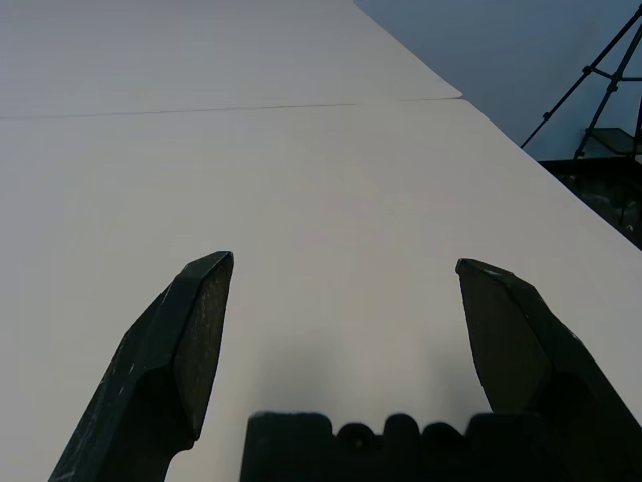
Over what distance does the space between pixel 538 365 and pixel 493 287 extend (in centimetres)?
2.6

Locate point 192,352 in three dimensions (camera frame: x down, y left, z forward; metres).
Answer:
(0.023, 0.025, 0.080)

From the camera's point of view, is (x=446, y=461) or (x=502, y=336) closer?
(x=446, y=461)

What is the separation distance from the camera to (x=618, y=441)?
0.065 m

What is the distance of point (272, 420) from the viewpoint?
0.061 metres

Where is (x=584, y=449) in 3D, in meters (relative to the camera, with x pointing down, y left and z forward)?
(0.038, -0.048, 0.070)

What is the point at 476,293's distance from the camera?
0.365ft

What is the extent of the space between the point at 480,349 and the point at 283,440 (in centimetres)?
6.8

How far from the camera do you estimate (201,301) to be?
3.42 inches

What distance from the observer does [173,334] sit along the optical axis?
74 millimetres

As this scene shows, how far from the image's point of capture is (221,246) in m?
0.221

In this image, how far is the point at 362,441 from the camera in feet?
0.203

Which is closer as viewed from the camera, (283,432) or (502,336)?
(283,432)

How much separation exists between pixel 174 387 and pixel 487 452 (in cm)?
5.3

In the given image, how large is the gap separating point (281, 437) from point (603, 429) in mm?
55

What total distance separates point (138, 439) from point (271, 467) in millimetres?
24

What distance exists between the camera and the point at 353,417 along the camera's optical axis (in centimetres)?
14.9

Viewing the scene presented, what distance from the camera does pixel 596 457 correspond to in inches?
2.68

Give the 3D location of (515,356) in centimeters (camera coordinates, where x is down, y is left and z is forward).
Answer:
(2.6, -4.5, 8.9)

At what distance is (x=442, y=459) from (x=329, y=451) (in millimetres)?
17
